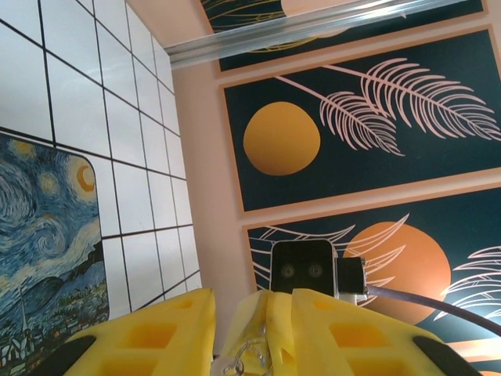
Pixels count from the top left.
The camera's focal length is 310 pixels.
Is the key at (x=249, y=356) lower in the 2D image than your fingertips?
yes
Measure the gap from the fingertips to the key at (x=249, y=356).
about 2.6 cm
